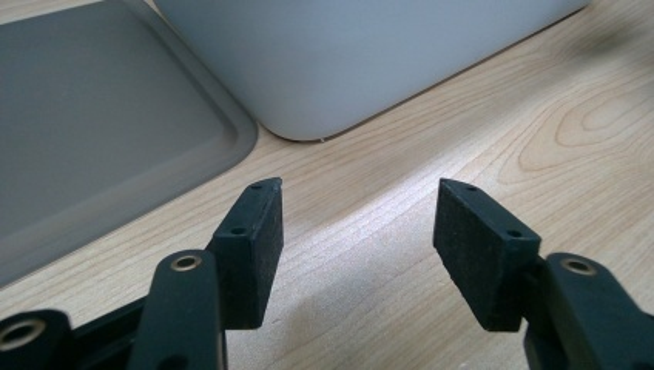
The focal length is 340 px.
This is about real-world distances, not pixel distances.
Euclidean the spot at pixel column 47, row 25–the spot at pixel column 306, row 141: 0.23 meters
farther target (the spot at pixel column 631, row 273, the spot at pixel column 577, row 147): The spot at pixel column 577, row 147
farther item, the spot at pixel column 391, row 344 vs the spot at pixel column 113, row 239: The spot at pixel column 113, row 239
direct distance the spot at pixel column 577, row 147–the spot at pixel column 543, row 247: 0.07 meters
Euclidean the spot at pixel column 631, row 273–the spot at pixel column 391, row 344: 0.10 meters
